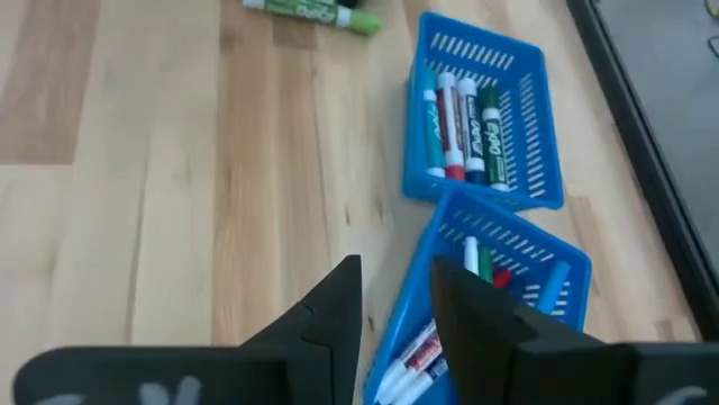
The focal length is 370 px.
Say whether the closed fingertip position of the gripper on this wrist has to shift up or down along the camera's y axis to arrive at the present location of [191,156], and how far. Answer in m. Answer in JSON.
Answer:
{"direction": "up", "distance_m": 0.053}

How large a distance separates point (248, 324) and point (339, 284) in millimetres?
169

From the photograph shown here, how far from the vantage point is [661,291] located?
32.6cm

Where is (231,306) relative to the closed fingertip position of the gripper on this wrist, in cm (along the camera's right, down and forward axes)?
(-9.2, 4.5, 12.1)

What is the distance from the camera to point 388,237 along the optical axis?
10.84 inches

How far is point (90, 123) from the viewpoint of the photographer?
0.812ft

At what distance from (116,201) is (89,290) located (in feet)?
0.19

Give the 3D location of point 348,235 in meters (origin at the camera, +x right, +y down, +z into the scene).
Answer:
(-0.009, 0.022, 0.268)

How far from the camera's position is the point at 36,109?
0.24 meters

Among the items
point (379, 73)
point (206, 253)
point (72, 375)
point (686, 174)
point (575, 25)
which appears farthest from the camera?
point (686, 174)

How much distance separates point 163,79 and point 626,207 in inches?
16.76

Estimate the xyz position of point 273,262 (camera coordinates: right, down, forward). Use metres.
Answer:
(-0.059, 0.039, 0.247)

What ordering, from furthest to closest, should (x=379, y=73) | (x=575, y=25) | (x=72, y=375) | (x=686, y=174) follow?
1. (x=686, y=174)
2. (x=575, y=25)
3. (x=379, y=73)
4. (x=72, y=375)

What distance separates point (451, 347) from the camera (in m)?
0.09

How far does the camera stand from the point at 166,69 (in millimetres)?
277

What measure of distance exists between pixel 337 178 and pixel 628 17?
2724mm

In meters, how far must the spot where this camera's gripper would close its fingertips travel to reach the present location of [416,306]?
0.16

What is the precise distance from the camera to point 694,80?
83.17 inches

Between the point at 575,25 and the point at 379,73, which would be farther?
the point at 575,25

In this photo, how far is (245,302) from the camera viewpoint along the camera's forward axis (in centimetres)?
23.3

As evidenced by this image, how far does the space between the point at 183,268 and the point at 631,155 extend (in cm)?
43.1

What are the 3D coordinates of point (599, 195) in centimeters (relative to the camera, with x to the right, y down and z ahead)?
(22.9, -1.0, 34.8)

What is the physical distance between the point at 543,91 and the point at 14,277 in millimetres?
382

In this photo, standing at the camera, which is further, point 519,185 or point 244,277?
point 519,185

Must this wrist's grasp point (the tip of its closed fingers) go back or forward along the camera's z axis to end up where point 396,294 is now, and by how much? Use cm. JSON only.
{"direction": "forward", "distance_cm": 15.2}

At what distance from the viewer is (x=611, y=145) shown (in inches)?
14.91

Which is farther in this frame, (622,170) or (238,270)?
(622,170)
